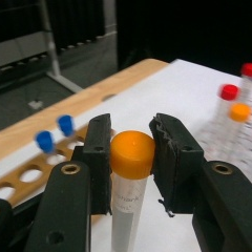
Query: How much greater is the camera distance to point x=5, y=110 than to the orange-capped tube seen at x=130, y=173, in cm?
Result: about 143.6 cm
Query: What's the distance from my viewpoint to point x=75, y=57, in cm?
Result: about 223.2 cm
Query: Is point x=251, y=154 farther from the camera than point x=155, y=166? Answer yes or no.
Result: yes
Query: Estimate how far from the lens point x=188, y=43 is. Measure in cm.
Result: about 126.5 cm
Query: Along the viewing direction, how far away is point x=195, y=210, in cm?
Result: about 7.8 cm
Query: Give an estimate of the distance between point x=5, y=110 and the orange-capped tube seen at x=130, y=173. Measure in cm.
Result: about 166.5 cm
